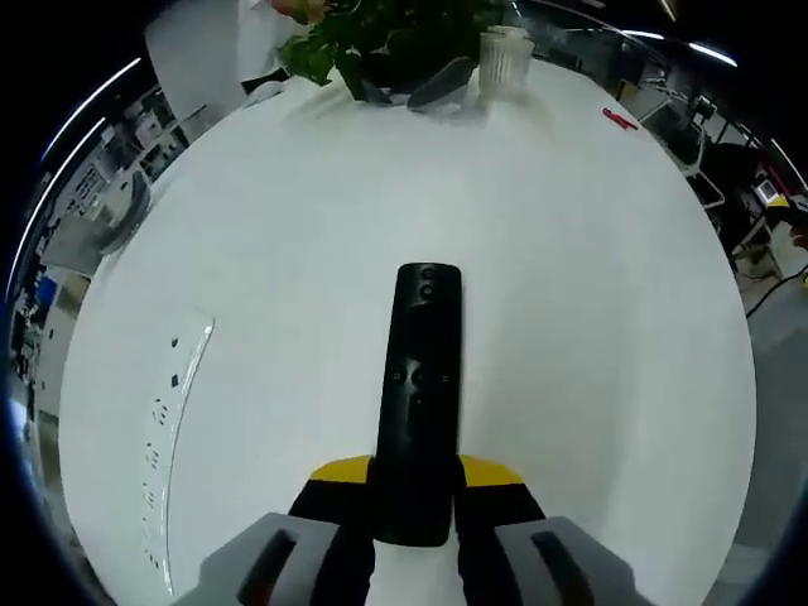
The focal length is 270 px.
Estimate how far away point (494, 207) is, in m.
0.19
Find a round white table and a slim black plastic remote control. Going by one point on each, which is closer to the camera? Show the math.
Round white table: at (606, 316), depth ≈ 15.3 cm
Slim black plastic remote control: at (418, 404), depth ≈ 11.7 cm
Depths: 11.7 < 15.3
Closer: slim black plastic remote control
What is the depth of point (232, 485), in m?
0.12
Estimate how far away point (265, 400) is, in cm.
13.9
